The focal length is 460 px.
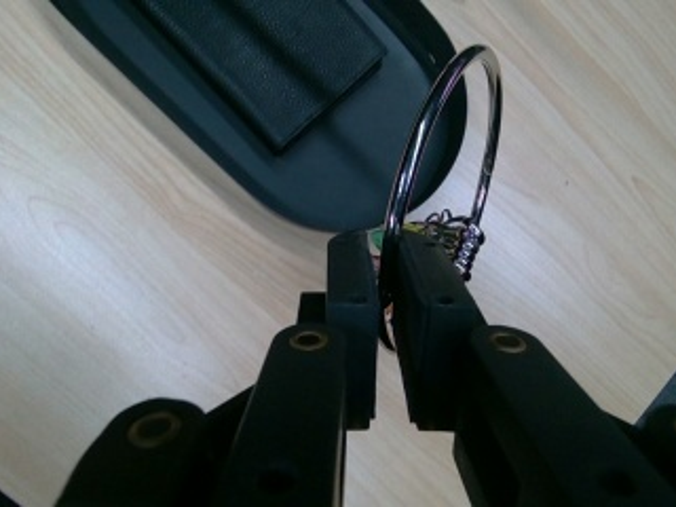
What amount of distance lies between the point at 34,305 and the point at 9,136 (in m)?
0.101

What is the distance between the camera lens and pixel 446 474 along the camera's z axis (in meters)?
0.309

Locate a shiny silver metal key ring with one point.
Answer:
(446,148)

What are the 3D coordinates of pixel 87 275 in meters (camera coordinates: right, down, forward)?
(-0.152, 0.013, 0.279)

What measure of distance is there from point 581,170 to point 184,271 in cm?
27.8

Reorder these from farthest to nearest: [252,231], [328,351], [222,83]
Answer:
[252,231] → [222,83] → [328,351]

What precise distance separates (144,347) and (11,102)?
0.166 metres

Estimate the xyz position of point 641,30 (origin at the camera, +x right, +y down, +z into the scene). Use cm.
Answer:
(21.8, -16.1, 32.5)

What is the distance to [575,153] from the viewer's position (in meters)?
0.320

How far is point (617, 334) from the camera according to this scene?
325 mm

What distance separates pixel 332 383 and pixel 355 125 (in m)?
0.255

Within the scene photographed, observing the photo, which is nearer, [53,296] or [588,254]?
[53,296]

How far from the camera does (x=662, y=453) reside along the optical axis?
2.14 inches

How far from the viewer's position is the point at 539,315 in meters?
0.317

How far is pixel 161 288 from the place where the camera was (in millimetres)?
284

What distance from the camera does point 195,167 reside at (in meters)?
0.286

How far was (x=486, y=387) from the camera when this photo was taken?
65mm

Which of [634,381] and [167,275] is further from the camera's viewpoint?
[634,381]
